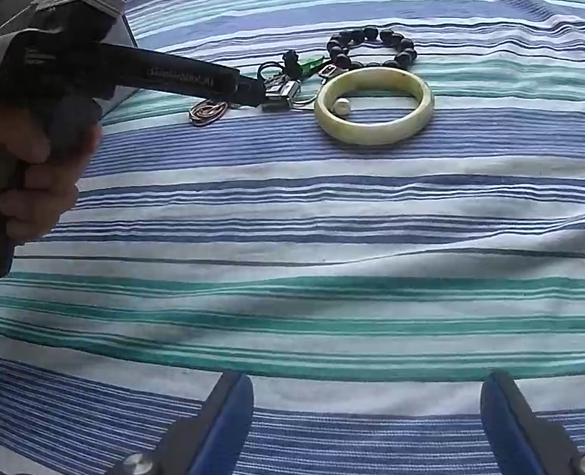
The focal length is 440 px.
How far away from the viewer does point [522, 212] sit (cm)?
Depth: 20.6cm.
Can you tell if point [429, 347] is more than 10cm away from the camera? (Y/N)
Y
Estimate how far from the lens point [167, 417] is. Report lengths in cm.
Close to 18.5cm.
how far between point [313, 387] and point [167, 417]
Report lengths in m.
Close to 0.070m.
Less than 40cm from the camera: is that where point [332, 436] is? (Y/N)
Y
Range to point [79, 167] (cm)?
It's roughly 22.1cm from the lens.
